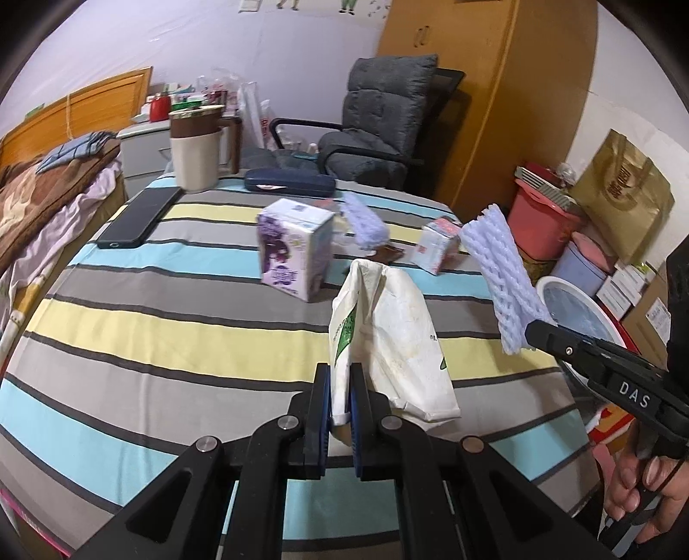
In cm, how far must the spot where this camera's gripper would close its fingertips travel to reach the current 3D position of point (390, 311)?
4.0

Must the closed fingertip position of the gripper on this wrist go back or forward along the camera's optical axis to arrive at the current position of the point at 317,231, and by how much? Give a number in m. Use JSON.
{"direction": "forward", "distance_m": 0.052}

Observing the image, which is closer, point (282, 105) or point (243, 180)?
point (243, 180)

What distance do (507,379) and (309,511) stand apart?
20.1 cm

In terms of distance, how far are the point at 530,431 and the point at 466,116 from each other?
75.5 centimetres

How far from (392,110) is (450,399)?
2.097ft

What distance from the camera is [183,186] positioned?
33.2 centimetres

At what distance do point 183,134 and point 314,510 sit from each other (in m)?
0.44

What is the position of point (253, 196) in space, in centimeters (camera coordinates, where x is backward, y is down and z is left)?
(-35.6, -15.6, 13.1)

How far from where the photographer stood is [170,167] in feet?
1.99

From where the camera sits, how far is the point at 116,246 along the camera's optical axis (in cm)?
22.2

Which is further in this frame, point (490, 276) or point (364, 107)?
point (364, 107)

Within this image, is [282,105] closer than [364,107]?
No

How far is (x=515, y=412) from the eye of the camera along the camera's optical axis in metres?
0.18

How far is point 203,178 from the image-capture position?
0.34 m

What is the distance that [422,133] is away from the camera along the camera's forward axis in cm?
53.9

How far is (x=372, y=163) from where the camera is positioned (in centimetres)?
55.7

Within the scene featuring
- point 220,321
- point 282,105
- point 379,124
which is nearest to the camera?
point 220,321

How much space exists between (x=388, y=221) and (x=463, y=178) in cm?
44.7

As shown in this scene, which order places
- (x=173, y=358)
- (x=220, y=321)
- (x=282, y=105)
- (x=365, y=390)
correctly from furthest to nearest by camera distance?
(x=282, y=105) > (x=220, y=321) > (x=173, y=358) > (x=365, y=390)

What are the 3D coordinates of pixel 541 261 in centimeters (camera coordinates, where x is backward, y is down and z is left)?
(-70.4, -13.8, -67.8)

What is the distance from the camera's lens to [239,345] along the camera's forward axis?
0.596ft

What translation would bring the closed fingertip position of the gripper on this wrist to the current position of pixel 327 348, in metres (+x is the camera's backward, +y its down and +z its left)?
(-0.066, 0.000, 0.011)

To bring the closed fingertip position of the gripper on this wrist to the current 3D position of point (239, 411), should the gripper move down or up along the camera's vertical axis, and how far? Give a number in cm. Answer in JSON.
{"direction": "down", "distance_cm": 3.3}

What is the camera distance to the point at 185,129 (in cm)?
26.8

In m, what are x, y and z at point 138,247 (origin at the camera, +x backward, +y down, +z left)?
(-0.232, -0.062, 0.231)

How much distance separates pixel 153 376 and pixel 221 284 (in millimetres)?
104
